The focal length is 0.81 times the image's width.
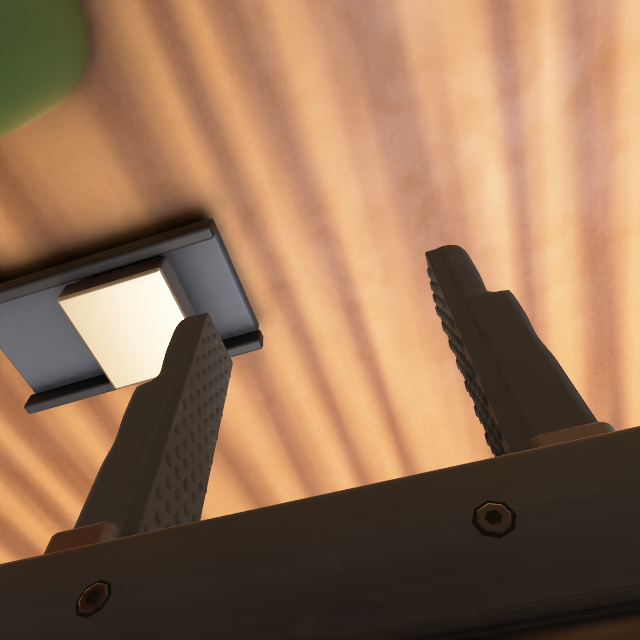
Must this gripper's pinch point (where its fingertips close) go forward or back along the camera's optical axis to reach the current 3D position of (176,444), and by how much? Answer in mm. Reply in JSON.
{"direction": "back", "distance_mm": 41}

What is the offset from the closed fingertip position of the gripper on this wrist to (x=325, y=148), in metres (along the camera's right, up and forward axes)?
(0.002, 0.081, 0.100)

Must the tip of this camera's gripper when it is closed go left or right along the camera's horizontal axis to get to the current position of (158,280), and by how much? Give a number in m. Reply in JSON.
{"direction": "left", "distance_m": 0.078}

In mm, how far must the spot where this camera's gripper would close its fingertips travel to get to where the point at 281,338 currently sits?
160

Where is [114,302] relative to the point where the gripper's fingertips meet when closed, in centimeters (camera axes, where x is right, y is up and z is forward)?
(-10.0, 0.6, 10.0)

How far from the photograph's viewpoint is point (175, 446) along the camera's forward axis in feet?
0.369

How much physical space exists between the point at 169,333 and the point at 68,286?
0.054m

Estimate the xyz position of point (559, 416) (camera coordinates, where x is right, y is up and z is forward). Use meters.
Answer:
(0.038, -0.015, 0.084)

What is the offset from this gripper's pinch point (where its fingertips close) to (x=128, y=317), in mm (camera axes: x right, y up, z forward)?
(-95, -2, 104)

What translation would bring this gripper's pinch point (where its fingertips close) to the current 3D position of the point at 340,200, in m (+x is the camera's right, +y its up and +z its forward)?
(0.010, 0.059, 0.115)

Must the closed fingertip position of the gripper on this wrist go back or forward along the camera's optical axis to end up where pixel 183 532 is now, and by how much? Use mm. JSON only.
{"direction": "back", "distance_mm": 84}

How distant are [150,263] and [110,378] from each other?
69 mm

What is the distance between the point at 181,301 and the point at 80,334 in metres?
0.053

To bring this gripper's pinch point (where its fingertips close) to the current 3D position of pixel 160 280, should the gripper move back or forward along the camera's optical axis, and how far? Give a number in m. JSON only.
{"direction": "forward", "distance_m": 0.095}

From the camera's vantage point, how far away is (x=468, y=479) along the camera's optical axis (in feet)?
0.211

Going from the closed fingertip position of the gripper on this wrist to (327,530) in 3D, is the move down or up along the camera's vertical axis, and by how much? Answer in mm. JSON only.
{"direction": "down", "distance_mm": 29}

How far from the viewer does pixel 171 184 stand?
0.259 m

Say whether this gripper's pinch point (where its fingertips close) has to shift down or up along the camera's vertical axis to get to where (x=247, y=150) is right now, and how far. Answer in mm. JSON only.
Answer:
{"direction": "up", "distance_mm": 79}

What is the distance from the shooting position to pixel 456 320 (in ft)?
0.374

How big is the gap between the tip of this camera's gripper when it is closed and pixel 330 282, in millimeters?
141
